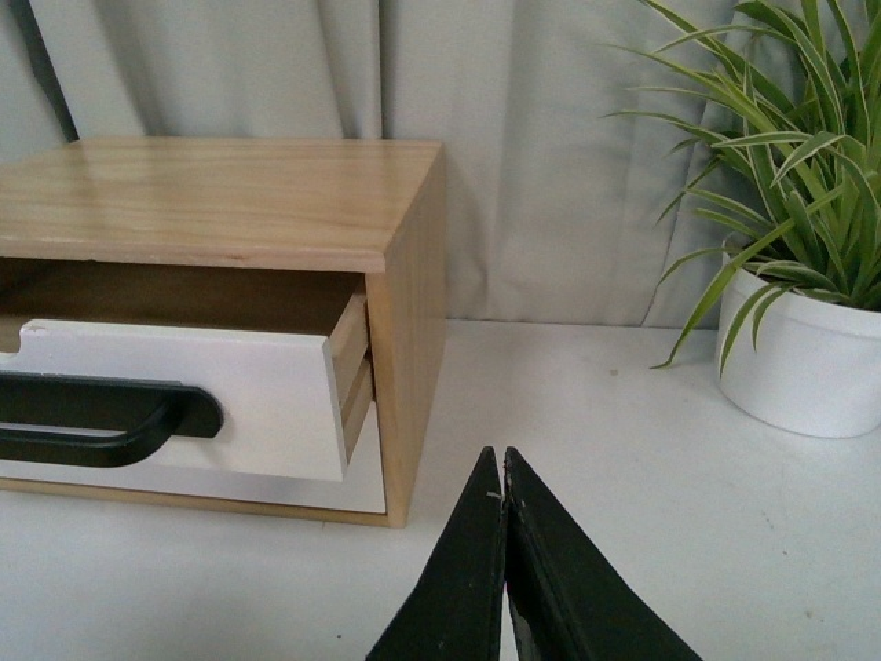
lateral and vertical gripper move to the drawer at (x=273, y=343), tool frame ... left by 7.8 cm; down by 4.6 cm
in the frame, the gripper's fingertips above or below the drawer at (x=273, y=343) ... below
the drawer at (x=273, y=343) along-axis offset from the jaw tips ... 11.9 cm
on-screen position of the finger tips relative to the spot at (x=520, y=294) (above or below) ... below
